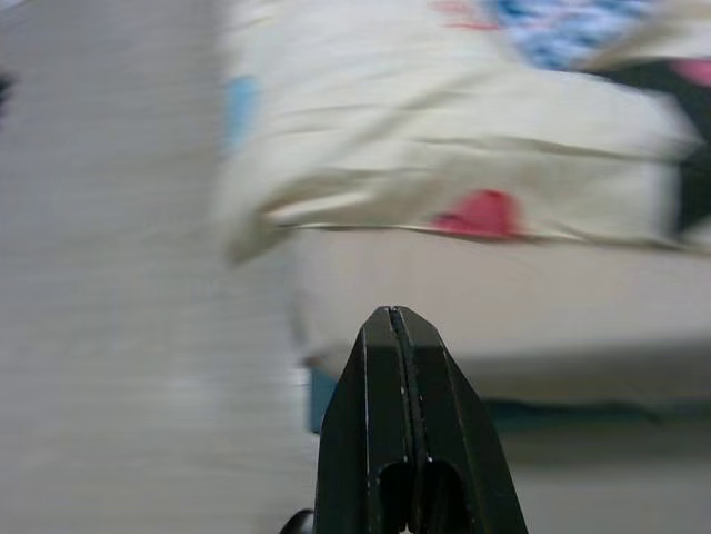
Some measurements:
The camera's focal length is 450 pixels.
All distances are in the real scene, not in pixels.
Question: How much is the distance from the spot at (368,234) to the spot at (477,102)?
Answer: approx. 140 mm

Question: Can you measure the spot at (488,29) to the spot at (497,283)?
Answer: approx. 228 mm

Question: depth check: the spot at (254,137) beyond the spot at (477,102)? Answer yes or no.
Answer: yes

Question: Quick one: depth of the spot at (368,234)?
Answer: approx. 403 mm

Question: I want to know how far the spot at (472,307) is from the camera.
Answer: approx. 369 mm

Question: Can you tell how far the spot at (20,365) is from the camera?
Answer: approx. 885 mm

